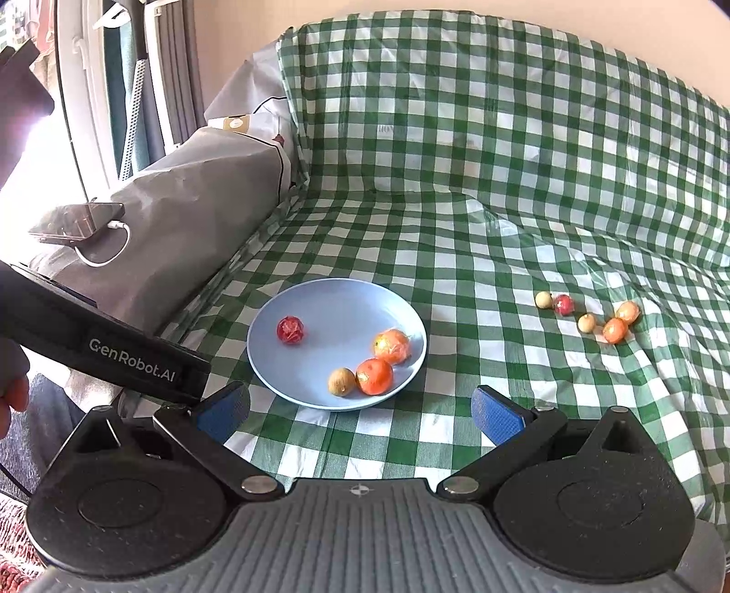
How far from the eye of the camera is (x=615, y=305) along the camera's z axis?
436mm

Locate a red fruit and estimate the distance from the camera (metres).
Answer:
(291, 329), 0.373 metres

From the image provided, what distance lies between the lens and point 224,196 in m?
0.461

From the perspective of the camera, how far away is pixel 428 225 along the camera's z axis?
0.596 metres

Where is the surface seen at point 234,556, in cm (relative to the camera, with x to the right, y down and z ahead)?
(-1.9, 3.7, 3.8)

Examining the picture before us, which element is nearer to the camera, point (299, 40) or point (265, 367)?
point (265, 367)

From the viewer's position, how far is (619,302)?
434 millimetres

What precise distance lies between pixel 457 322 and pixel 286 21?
0.926 metres

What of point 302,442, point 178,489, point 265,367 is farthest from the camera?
point 265,367

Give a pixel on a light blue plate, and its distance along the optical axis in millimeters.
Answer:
(338, 301), 436 millimeters

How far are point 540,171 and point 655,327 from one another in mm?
381

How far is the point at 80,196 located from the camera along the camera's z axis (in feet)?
2.655

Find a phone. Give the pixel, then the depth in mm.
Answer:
[75,219], 294 mm

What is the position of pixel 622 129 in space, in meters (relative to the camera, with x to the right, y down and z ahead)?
(0.543, -0.370, 0.483)

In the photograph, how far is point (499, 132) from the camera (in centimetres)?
57.5

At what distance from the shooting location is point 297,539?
0.143 feet

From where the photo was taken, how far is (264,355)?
358mm

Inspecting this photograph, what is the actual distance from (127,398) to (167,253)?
178 mm

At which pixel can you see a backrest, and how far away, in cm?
[502, 114], 55.6 cm

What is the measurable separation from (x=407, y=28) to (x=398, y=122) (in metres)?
0.219

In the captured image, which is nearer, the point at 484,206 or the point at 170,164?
the point at 170,164

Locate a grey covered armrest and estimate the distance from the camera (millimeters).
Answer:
[183, 228], 395 millimeters
